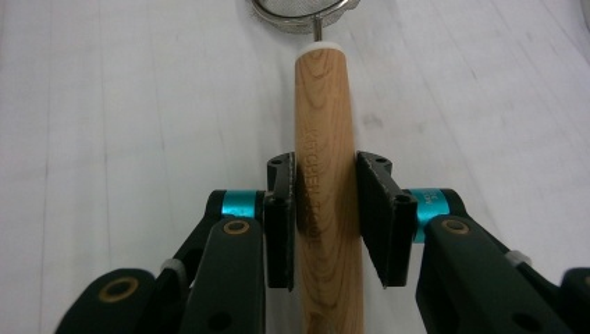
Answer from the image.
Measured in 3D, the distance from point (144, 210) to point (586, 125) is 18.9 cm.
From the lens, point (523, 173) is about 12.3 cm away.
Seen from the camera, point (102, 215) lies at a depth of 11.6 cm.
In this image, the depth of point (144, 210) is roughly 11.7 cm.
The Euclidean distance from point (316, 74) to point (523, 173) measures 9.5 cm.
